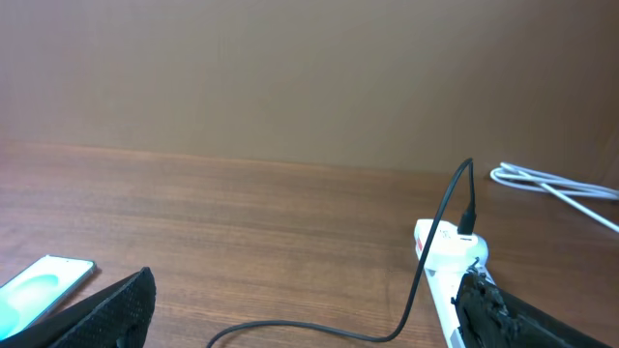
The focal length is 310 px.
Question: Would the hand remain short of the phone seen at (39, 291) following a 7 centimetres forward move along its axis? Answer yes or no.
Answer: yes

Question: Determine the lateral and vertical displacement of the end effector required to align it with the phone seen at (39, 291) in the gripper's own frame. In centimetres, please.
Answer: 26.7 centimetres to the left, 16.4 centimetres down

